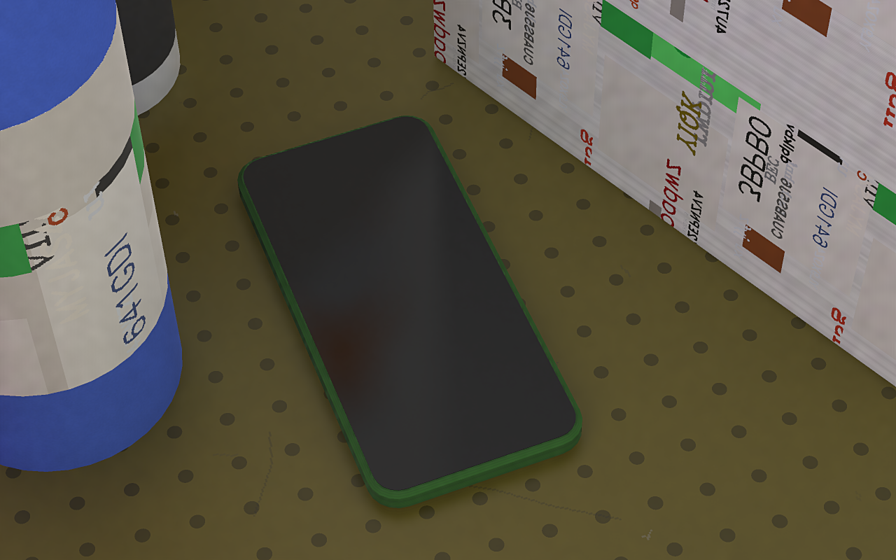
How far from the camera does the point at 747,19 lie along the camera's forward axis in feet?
1.898

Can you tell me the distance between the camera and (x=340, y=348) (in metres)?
0.633

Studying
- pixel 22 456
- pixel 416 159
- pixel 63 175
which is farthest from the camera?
pixel 416 159

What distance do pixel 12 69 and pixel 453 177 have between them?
0.216 metres

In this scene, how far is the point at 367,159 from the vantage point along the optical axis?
26.76 inches

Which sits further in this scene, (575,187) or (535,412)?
(575,187)

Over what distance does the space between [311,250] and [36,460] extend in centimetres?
11.0

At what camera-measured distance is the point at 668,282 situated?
65.8 cm

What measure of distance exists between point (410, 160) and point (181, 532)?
0.496 feet

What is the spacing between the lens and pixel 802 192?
60.8cm

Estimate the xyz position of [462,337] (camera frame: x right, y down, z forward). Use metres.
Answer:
(0.004, 0.018, 0.635)

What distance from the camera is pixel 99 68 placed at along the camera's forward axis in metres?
0.513

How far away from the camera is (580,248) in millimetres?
667

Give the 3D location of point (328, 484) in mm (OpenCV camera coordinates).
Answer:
(-35, 61, 613)

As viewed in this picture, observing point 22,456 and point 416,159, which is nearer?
point 22,456

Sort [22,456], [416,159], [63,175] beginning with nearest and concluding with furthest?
[63,175] < [22,456] < [416,159]

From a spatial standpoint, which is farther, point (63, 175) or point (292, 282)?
point (292, 282)

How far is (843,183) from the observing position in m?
0.591

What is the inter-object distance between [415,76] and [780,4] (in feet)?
0.593

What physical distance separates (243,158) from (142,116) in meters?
0.040

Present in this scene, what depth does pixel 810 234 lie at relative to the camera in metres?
0.617

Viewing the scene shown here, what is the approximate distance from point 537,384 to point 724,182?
8.5 centimetres

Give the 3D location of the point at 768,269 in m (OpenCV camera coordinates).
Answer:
(0.100, -0.003, 0.644)
